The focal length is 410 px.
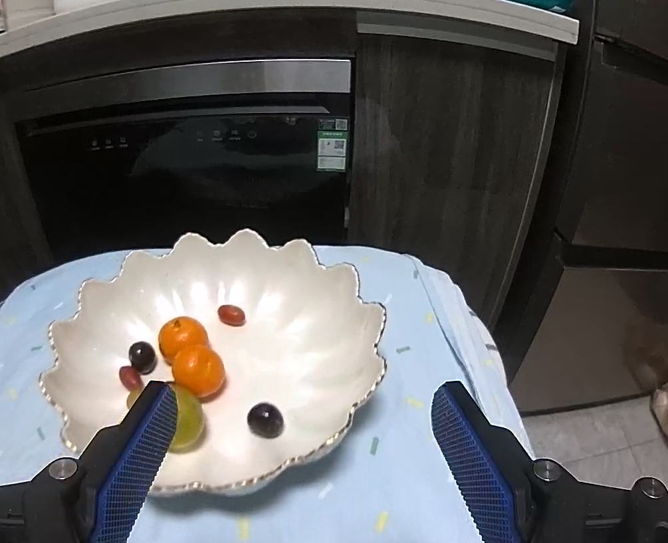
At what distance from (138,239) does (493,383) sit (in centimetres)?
61.9

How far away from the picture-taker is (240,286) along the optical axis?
415 mm

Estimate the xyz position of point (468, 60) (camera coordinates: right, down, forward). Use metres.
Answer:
(0.199, -0.303, 0.513)

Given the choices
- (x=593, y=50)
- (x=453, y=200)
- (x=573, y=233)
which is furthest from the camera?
(x=453, y=200)

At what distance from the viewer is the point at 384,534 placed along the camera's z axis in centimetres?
23.6

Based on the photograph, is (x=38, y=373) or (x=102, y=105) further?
(x=102, y=105)

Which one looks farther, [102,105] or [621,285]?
[621,285]

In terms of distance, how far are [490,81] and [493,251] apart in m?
0.309

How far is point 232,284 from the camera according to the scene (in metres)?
0.416

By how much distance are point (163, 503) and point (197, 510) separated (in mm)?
26

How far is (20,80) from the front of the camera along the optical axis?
0.473 m

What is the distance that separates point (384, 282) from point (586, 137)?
0.391 metres

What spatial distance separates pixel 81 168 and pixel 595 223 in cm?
85.4

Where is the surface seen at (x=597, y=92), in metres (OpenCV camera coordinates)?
(0.383, -0.254, 0.455)

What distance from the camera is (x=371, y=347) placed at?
31.3 centimetres

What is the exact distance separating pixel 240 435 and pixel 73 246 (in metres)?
0.604

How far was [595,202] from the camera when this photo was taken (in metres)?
0.530

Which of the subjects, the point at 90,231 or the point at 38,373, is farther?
the point at 90,231

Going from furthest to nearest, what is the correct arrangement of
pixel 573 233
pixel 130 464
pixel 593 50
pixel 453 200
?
pixel 453 200, pixel 573 233, pixel 593 50, pixel 130 464

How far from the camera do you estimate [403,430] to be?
308 millimetres

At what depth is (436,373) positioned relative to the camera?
357mm

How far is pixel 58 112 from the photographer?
20.43 inches

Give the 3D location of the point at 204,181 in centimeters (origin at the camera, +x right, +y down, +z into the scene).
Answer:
(-20.5, -14.4, 61.8)
